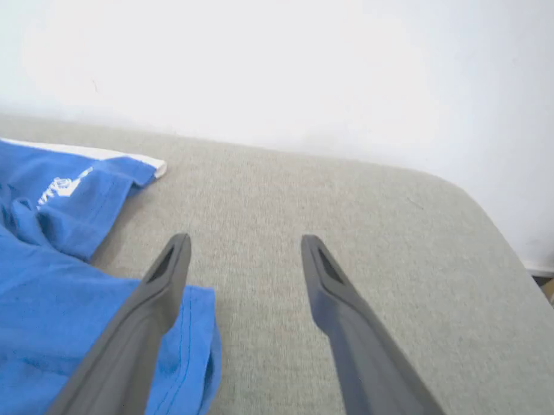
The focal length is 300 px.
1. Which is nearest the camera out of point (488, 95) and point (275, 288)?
Point (275, 288)
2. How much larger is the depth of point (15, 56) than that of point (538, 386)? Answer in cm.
15.4 cm
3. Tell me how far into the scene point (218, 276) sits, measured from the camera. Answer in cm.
22.3 cm
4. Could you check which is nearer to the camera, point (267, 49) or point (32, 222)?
Point (32, 222)
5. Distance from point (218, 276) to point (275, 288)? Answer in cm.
4.4 cm
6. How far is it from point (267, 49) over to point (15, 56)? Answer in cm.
37.0 cm
